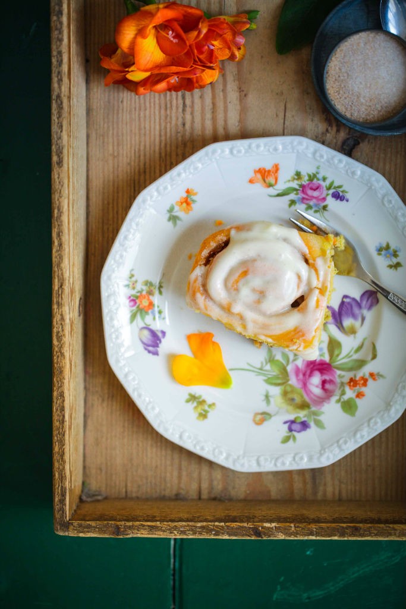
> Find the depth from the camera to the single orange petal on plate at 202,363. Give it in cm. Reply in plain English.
Relative to the camera, the single orange petal on plate at 202,363 sits at a depth of 44.0 centimeters.
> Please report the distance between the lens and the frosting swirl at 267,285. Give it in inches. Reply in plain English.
The range from the camera to the frosting swirl at 267,285 is 16.0 inches.
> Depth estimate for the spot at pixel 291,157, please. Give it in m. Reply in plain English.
The estimated depth of the spot at pixel 291,157 from the camera is 0.425 meters.
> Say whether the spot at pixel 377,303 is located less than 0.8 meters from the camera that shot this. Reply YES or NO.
YES.
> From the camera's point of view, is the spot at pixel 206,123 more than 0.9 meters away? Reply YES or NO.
NO.
